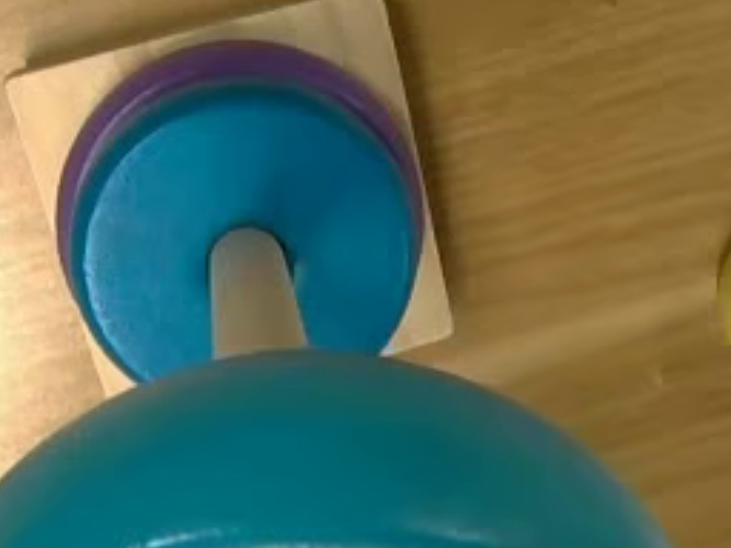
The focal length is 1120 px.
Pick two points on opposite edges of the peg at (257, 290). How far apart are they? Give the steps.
Physical size: about 1.4 cm
Endpoints: (209, 296), (291, 286)
Size in pixels = sqrt((291 - 209)^2 + (296 - 286)^2) = 83 px
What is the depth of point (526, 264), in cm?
28.2
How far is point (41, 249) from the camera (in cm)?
27.0
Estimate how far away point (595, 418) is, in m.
0.30
